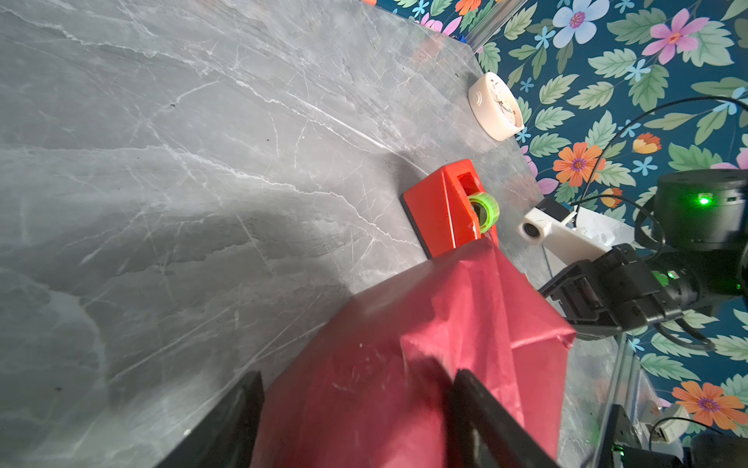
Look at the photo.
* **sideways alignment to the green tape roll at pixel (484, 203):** 5.1 inches to the right
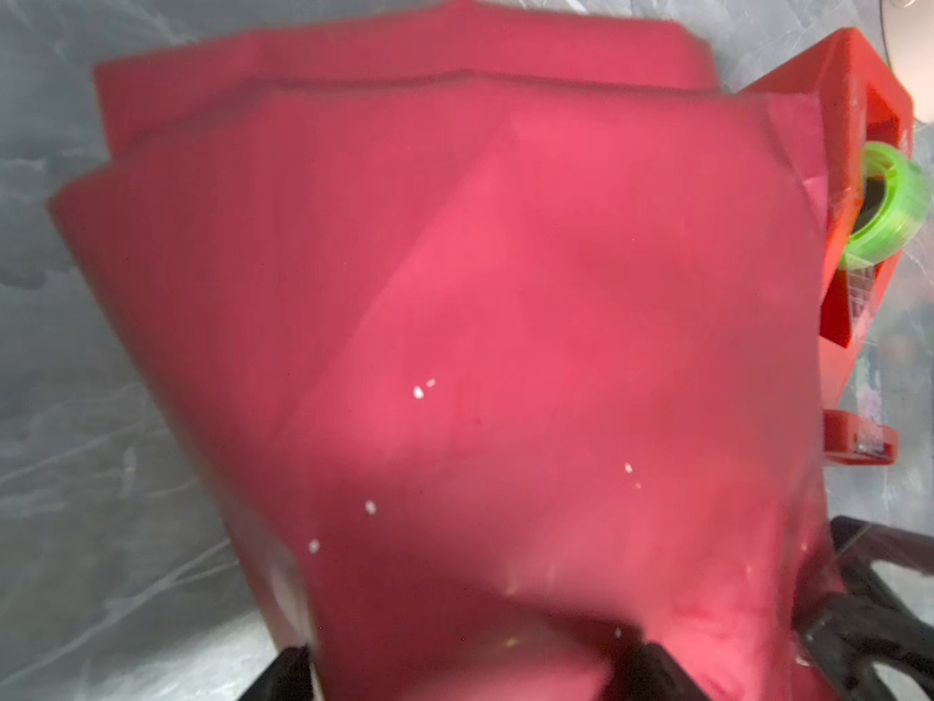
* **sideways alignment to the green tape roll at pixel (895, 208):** 5.8 inches to the right
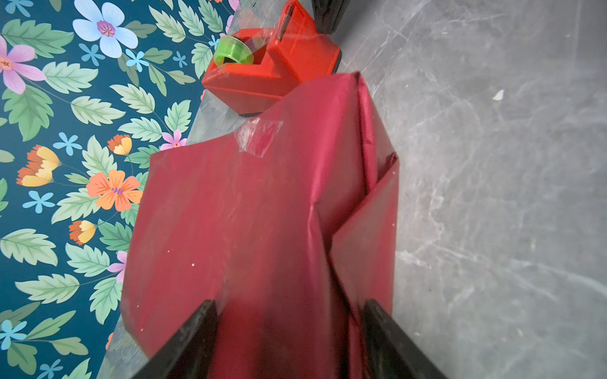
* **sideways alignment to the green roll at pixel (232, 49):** 2.3 inches to the left
